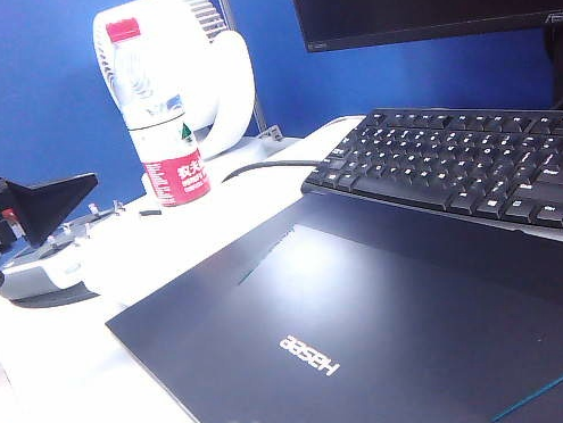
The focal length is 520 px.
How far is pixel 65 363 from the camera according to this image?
508 millimetres

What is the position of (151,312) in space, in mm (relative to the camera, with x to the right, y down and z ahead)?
(-102, 79, 406)

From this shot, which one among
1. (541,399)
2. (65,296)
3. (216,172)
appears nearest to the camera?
(541,399)

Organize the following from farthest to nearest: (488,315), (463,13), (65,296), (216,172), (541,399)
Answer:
1. (216,172)
2. (65,296)
3. (463,13)
4. (488,315)
5. (541,399)

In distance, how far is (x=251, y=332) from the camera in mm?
347

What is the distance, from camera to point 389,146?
547 mm

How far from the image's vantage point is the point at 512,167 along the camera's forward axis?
0.433m

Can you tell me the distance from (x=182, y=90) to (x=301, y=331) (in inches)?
19.26

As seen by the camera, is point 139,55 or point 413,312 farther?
point 139,55

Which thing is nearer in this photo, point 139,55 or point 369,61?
point 139,55

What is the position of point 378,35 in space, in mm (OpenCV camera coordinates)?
(101, -182, 544)

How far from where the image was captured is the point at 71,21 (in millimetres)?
814

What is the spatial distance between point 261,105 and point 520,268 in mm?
758

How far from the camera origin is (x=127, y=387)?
0.442m

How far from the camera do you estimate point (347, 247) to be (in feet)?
1.336

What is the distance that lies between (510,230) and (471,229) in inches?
1.35

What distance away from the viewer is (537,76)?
55.3 centimetres

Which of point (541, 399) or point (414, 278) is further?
point (414, 278)

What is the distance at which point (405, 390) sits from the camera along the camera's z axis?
0.870 feet

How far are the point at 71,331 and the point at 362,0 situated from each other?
1.522 feet

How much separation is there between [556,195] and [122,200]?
0.716 m

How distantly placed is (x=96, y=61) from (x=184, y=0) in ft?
0.637

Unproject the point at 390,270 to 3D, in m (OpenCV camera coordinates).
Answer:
(0.077, 0.041, 0.362)
